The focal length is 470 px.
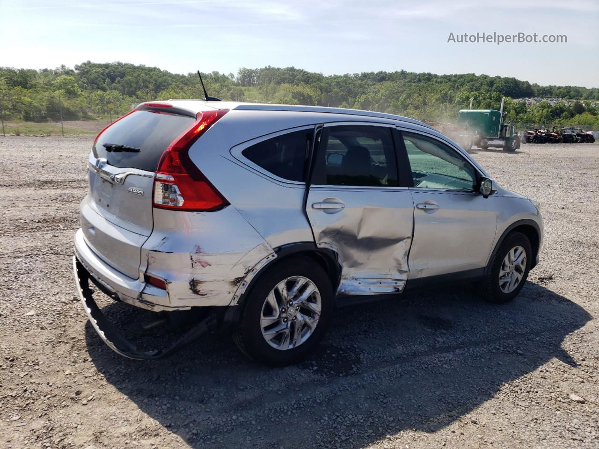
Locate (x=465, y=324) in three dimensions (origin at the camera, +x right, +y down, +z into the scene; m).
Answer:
(1.60, 0.97, 4.51)

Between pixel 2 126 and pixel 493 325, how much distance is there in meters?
31.9

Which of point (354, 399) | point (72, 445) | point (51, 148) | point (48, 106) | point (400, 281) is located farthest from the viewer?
point (48, 106)

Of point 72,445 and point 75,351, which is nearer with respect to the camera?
point 72,445

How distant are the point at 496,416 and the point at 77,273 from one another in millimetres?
3228

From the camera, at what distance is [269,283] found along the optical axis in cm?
316

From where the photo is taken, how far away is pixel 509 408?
127 inches

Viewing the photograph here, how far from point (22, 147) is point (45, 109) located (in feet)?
59.6

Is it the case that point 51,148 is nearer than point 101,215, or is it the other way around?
point 101,215

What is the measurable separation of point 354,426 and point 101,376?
1.74 m

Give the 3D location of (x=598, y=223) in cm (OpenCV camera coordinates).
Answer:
(599, -2, 934)

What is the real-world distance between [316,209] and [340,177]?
384 millimetres

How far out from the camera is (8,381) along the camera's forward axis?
3088 mm

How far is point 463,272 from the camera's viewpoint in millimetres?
4574

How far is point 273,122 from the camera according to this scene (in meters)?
3.30

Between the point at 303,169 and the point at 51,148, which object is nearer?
the point at 303,169

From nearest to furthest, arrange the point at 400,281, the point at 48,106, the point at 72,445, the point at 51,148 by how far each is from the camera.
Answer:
the point at 72,445 → the point at 400,281 → the point at 51,148 → the point at 48,106

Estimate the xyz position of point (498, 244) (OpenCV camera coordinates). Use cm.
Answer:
(204, 20, 480)

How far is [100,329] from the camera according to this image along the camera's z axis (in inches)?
124

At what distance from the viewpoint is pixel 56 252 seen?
5621 mm

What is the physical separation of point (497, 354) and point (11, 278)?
15.5 ft

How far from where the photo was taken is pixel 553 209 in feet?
34.6

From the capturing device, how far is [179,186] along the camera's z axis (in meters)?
2.84
